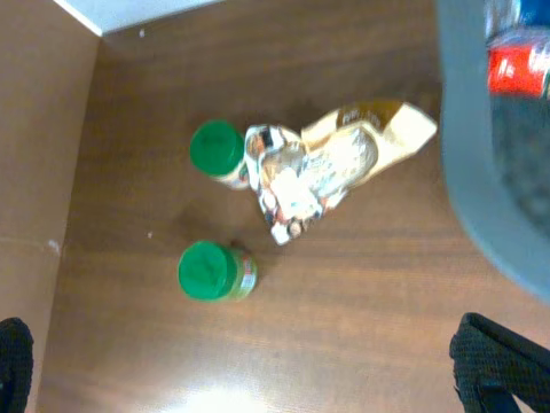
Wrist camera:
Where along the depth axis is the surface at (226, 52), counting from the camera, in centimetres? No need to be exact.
58 cm, roughly.
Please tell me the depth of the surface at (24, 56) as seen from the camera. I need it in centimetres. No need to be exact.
It's about 57 cm away.
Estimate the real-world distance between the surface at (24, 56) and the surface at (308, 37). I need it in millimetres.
approx 446 mm
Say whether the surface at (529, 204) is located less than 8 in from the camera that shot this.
Nope
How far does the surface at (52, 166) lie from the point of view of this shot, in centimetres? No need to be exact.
The camera is 62 cm from the surface at (52, 166).
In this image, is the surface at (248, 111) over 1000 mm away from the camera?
Nope
